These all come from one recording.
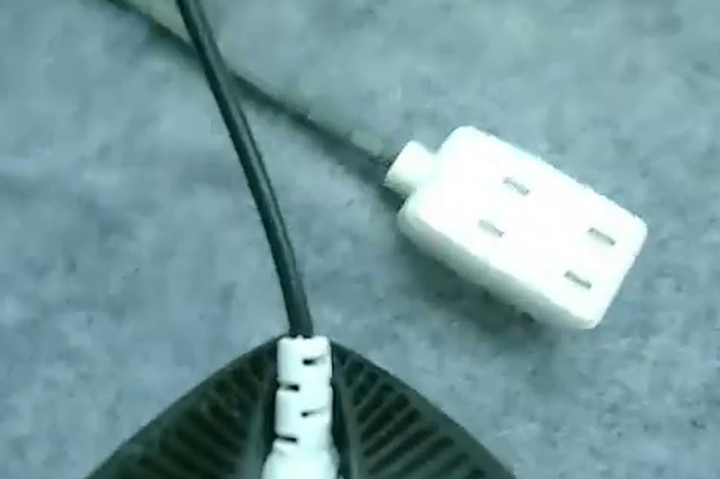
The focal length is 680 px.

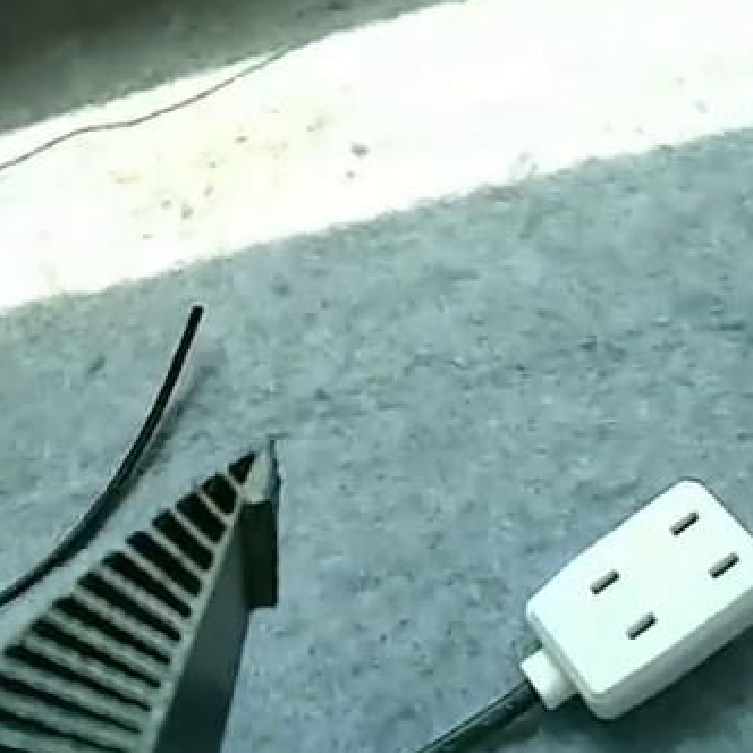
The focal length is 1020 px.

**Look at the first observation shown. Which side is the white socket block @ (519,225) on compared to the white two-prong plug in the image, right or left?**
right

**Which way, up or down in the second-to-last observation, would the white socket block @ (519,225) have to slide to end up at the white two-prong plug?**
down

